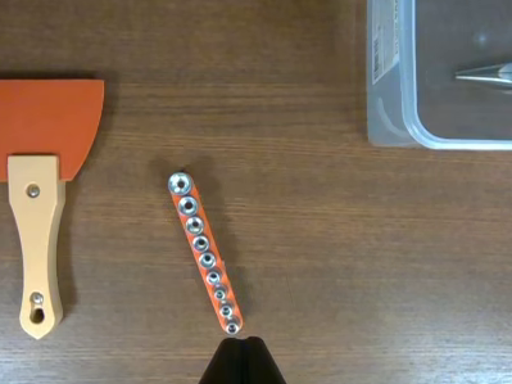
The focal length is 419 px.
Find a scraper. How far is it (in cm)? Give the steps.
Pixel: (36, 204)
Edge pixels: (32, 80), (32, 336)
Span in pixels = 336 - 80 = 256 px
Actual span ~ 17.9 cm
Depth = focal length * actual span / span in pixels = 419 * 17.9 / 256 = 29.3 cm
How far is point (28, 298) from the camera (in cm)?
29.2
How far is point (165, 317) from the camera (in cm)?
31.1
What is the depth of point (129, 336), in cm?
31.1
